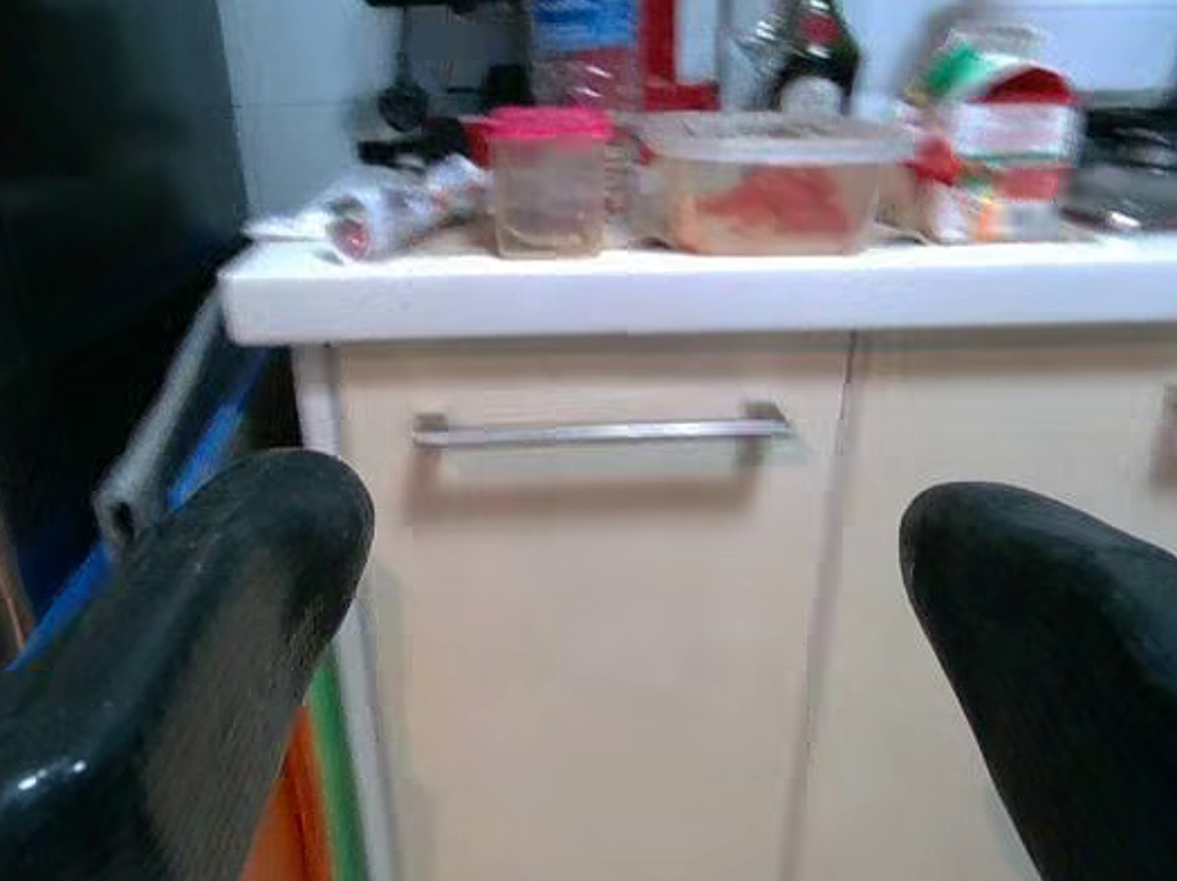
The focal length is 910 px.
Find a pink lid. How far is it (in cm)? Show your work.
Position in the image: (514, 122)
Endpoints: (487, 123), (610, 123)
Size in the image = 610 − 487 = 123 px
Real size ≈ 6.3 cm
Depth = focal length × real size / size in the image = 910 × 6.3 / 123 = 46.6 cm
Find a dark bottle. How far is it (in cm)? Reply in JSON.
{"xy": [817, 77], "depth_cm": 83.3}
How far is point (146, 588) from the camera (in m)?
0.068
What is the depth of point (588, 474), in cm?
52.0
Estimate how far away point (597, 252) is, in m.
0.478
